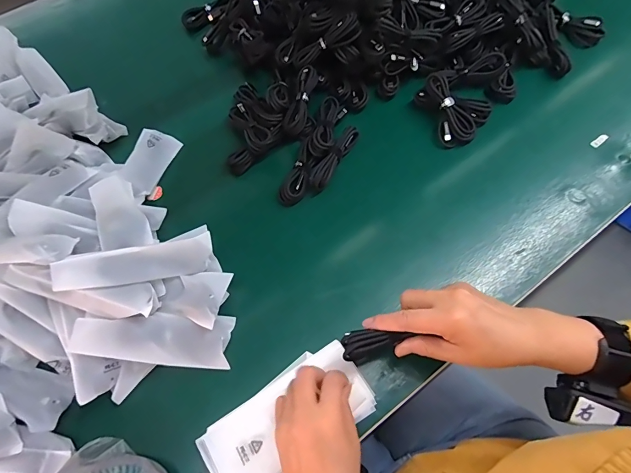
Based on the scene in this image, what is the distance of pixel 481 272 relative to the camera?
0.426 m

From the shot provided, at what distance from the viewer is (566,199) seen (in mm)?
465

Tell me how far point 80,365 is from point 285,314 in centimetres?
21.6

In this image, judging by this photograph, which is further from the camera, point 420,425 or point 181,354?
point 420,425

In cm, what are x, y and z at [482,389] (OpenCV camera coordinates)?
(22.2, 20.4, 47.4)

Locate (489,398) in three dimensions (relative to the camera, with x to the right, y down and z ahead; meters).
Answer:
(0.226, 0.210, 0.460)

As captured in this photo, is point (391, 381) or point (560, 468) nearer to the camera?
point (560, 468)

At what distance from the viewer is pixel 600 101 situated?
0.513 metres

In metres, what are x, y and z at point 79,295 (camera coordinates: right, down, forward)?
(-0.242, 0.060, 0.364)

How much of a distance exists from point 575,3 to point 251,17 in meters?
1.506

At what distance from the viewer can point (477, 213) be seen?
0.466 metres

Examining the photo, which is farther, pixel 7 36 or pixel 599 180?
pixel 7 36

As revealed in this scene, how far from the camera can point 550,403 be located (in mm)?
326

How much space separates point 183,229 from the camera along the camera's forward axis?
499 millimetres

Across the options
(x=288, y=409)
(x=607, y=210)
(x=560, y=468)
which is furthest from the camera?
(x=607, y=210)

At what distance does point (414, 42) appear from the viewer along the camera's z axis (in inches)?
20.74

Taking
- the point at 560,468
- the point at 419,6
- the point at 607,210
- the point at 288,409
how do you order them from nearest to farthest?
the point at 560,468 < the point at 288,409 < the point at 607,210 < the point at 419,6

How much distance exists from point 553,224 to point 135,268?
1.649 ft

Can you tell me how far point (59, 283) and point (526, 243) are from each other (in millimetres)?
525

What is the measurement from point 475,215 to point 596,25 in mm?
412

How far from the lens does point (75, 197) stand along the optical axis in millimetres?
440

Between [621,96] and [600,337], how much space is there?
1.345 ft

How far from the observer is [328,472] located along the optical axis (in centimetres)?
29.2
